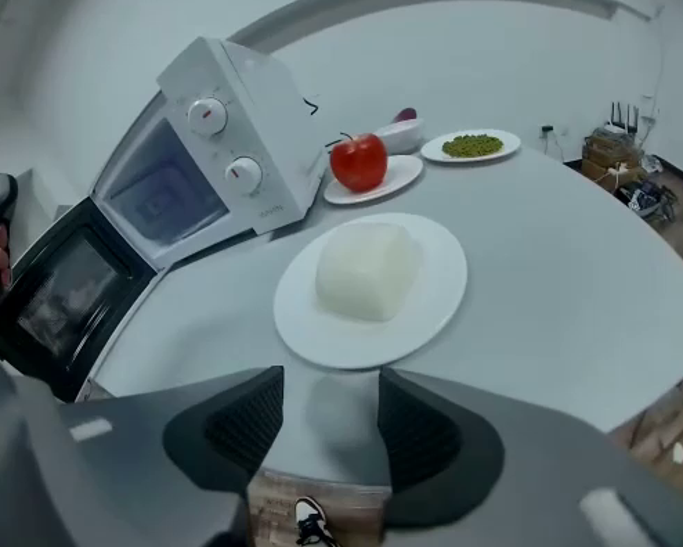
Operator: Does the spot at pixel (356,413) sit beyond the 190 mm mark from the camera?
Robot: no
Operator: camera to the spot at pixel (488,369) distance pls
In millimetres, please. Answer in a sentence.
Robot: Its depth is about 98 mm.
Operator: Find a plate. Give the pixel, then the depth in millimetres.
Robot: (433,291), 140 mm
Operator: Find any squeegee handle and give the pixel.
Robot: I don't see the squeegee handle anywhere in the frame.
